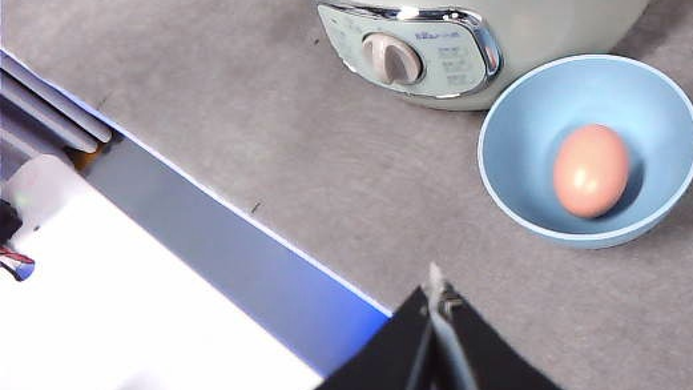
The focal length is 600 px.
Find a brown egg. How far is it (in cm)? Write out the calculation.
Pixel: (592, 169)
Edge pixels: (583, 216), (598, 124)
Apparent size = sqrt((598 - 583)^2 + (216 - 124)^2) = 93 px
Real size: about 5.6 cm
Depth = focal length * real size / apparent size = 600 * 5.6 / 93 = 36.1 cm
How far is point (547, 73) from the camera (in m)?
0.37
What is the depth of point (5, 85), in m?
1.39
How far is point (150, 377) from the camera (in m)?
0.41
